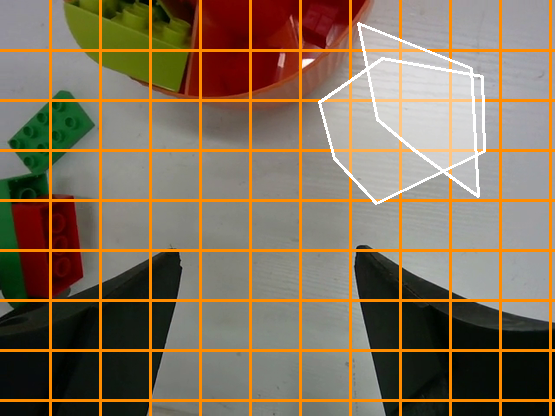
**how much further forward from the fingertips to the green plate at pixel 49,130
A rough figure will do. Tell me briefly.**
Approx. 5 inches.

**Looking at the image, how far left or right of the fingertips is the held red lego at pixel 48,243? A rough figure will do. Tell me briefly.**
Approximately 6 inches to the left.

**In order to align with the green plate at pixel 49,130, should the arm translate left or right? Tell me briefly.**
Left, as far as I can tell.

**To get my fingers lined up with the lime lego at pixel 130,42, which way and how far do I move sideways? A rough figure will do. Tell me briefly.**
About 2 inches to the left, I think.

